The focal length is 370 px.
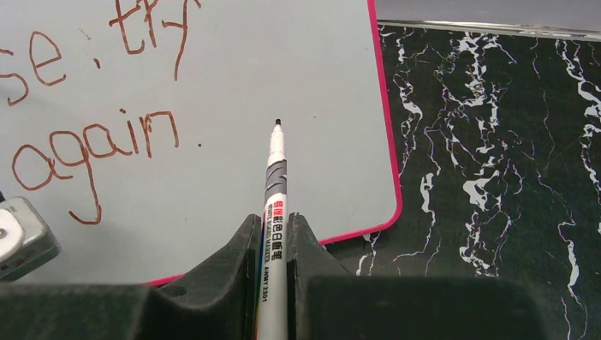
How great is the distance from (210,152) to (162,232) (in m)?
0.089

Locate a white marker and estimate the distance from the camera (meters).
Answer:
(274, 201), 0.152 meters

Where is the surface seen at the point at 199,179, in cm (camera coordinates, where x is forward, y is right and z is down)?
(33.3, -9.1, 0.9)

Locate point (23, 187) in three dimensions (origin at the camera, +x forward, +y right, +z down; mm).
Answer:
(315, -240, 16)

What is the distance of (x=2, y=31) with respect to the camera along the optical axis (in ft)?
0.937

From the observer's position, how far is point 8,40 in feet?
0.943

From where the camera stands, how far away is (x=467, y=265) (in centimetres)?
36.3

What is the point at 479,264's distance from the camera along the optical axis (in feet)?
1.193

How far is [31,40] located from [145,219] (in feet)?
0.558

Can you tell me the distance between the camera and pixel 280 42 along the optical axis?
31.3cm

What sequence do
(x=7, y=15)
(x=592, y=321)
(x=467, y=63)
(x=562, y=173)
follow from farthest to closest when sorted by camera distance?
(x=467, y=63) > (x=562, y=173) > (x=592, y=321) > (x=7, y=15)

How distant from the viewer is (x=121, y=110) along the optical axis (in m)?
0.311

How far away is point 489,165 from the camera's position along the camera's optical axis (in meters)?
0.427

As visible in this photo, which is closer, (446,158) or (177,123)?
(177,123)

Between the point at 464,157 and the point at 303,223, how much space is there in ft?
1.190

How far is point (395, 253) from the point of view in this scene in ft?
1.236

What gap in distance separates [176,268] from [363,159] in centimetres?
20.5

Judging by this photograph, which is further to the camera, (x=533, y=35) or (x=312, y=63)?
(x=533, y=35)
